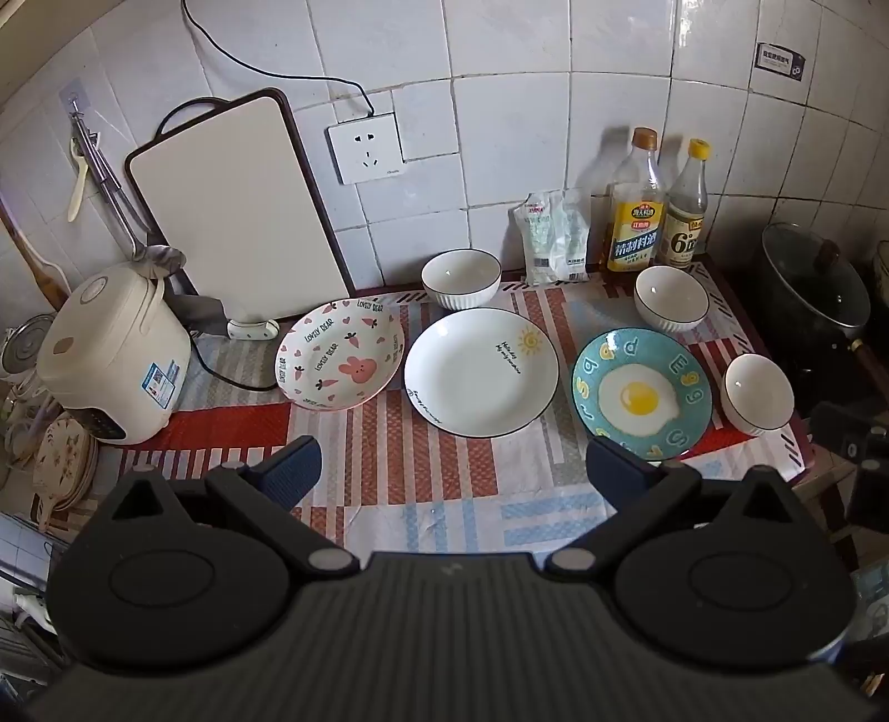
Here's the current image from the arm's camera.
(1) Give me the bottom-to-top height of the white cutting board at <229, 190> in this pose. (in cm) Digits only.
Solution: 35
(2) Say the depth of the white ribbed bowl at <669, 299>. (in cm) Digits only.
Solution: 58
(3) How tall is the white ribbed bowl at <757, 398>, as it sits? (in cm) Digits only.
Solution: 6
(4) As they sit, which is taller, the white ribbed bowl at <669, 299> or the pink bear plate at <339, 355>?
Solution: white ribbed bowl
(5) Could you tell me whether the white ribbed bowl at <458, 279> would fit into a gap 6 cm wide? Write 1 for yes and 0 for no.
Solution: 0
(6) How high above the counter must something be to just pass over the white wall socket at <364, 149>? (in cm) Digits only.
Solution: 29
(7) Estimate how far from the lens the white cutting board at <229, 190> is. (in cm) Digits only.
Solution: 49
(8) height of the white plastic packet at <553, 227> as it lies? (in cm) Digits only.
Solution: 13
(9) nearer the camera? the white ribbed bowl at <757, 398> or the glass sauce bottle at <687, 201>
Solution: white ribbed bowl
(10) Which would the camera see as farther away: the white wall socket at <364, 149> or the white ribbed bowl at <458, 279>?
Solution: white ribbed bowl
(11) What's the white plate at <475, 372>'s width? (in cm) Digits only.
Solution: 20
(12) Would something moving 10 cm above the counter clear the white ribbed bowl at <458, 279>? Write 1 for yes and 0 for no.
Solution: 1
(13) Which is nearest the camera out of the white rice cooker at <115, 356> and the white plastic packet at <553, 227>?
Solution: white rice cooker
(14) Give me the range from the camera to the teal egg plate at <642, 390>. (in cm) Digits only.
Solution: 52
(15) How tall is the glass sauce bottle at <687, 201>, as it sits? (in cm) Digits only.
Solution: 24
